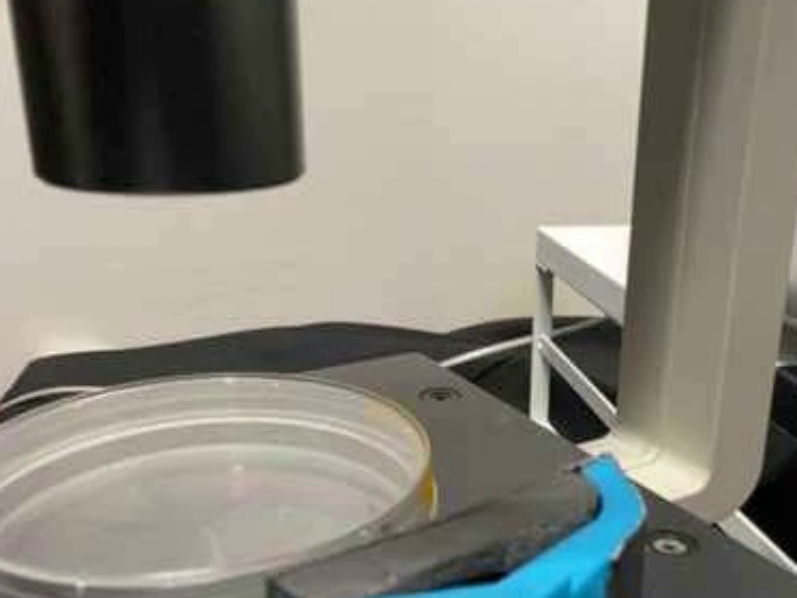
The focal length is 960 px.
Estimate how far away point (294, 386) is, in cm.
22.5
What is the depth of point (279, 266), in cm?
85.9
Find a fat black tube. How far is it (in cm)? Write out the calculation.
Position in the image: (157, 41)
Opposite edges: (16, 36), (294, 21)
Span in pixels = sqrt((294 - 16)^2 + (36 - 21)^2) = 278 px
True span ≈ 4.1 cm
Distance from the camera = focal length * true span / span in pixels = 960 * 4.1 / 278 = 14.2 cm
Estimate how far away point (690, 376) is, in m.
0.255
